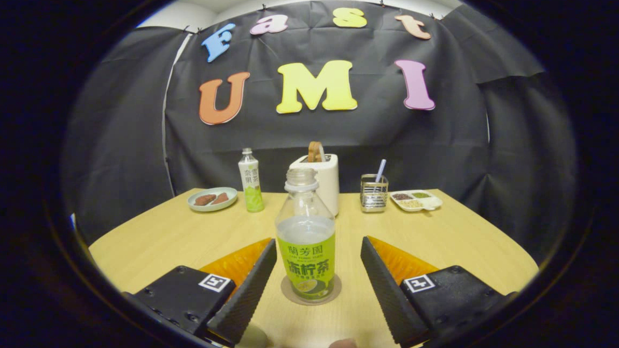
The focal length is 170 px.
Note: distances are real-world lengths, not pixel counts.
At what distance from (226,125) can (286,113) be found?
0.295 m

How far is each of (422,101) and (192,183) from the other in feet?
4.058

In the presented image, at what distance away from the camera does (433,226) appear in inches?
12.75

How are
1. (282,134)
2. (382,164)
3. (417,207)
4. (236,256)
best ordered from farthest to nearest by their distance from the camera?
(282,134) → (382,164) → (417,207) → (236,256)

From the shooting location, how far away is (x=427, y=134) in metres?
0.608

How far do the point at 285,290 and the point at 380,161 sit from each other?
628 mm

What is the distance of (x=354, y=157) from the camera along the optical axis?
26.80 inches

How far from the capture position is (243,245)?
324mm

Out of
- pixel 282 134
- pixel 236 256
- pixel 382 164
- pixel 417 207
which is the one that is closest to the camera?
pixel 236 256

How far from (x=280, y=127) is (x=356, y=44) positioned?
1.957 feet

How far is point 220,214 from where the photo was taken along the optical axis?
46.7cm

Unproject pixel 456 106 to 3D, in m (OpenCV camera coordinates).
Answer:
(0.700, -0.375, 0.538)

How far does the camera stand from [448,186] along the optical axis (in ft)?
2.064

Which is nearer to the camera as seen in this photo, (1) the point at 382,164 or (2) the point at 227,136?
(1) the point at 382,164

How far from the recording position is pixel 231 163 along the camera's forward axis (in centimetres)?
74.6

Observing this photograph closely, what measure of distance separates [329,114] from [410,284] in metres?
0.690

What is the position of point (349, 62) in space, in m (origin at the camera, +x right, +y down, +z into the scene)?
(0.167, -0.570, 0.602)

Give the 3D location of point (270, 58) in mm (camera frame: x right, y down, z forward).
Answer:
(-202, -636, 637)

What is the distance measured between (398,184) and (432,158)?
0.215 metres

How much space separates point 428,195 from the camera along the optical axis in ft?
1.617

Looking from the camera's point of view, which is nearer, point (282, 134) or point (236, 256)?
point (236, 256)

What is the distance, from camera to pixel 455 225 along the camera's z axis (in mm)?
300
